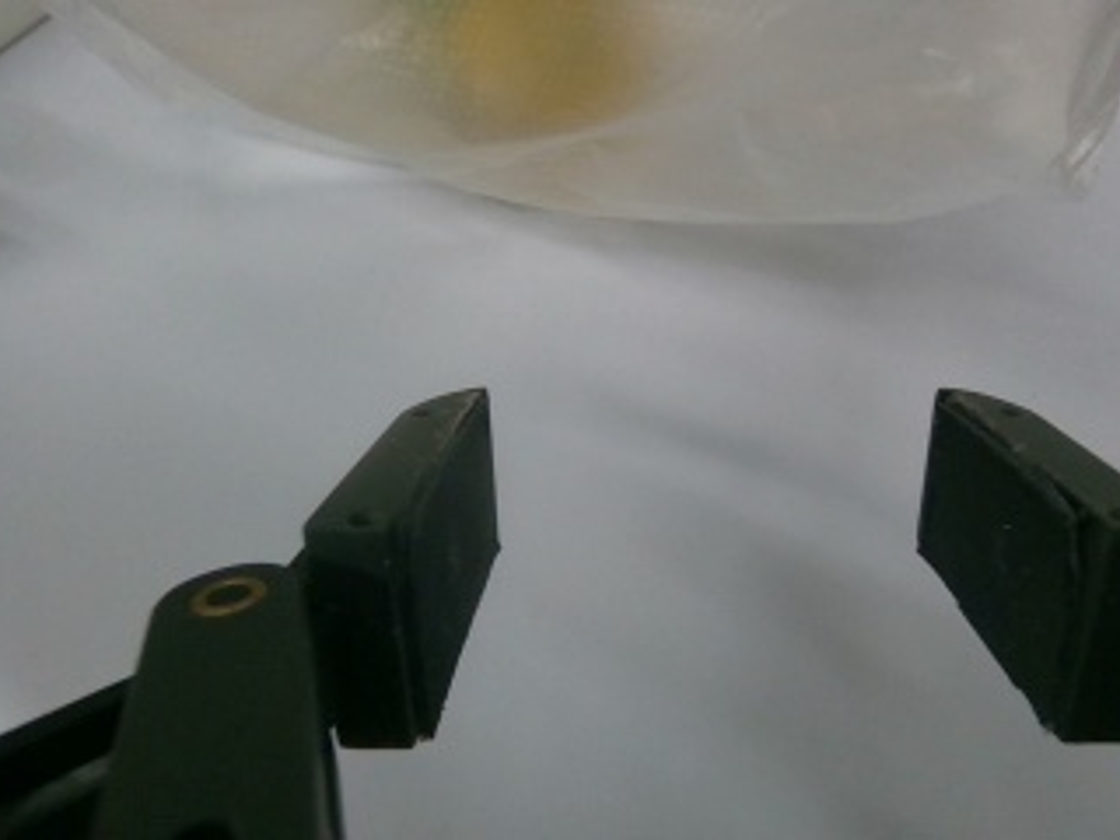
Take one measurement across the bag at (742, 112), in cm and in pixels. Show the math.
True size ≈ 28.5 cm
Opposite edges: (215, 112), (1114, 112)
Size in pixels = 1114 - 215 = 899 px
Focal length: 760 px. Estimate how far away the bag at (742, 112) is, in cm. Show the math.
Depth = focal length · true size / size in pixels = 760 · 28.5 / 899 = 24.1 cm
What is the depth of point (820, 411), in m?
0.16
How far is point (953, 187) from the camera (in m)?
0.18
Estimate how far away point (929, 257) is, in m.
0.18
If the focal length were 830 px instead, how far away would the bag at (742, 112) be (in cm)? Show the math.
Depth = focal length · true size / size in pixels = 830 · 28.5 / 899 = 26.3 cm
